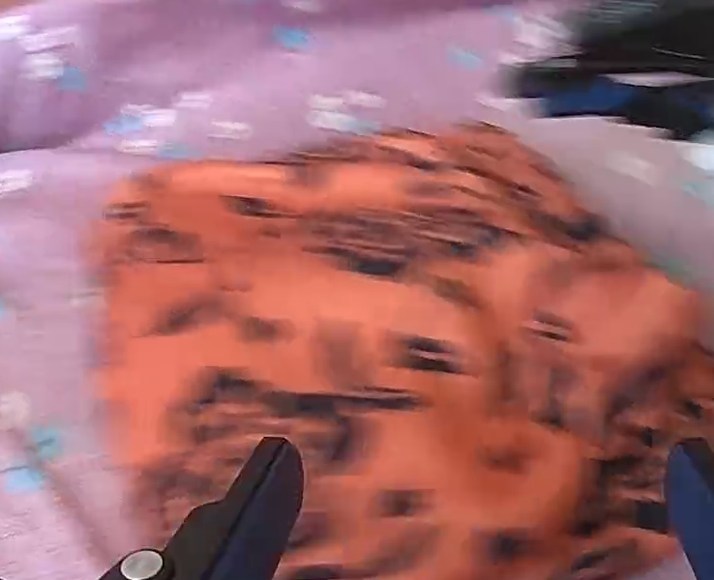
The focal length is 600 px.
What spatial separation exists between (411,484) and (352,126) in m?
0.314

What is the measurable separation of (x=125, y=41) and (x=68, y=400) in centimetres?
33.6

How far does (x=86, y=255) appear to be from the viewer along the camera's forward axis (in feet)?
1.217

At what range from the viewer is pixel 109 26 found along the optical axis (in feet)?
1.520

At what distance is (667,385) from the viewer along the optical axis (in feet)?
0.689

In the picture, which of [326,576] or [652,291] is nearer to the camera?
[326,576]

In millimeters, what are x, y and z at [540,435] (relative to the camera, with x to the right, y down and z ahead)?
(62, 51, 195)

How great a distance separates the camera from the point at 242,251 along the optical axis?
0.270 m

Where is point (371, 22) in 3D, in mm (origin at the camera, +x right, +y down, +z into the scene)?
(5, -245, 509)

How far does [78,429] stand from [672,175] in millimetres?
390

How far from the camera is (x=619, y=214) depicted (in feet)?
1.088

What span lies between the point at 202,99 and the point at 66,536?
14.37 inches

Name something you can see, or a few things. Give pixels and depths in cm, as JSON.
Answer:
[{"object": "orange floral garment", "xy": [405, 361], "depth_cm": 20.9}]

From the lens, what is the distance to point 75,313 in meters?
0.336

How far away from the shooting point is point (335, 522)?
0.576ft

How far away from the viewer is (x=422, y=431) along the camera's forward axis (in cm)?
19.3

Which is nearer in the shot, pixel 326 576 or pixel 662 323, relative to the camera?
pixel 326 576

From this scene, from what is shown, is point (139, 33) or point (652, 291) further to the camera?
point (139, 33)
